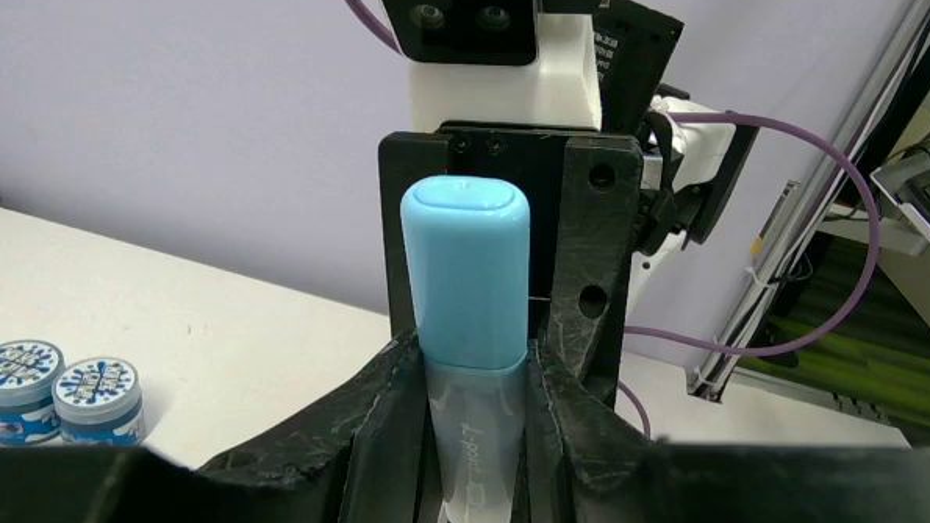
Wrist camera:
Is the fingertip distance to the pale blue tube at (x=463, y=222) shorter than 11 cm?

Yes

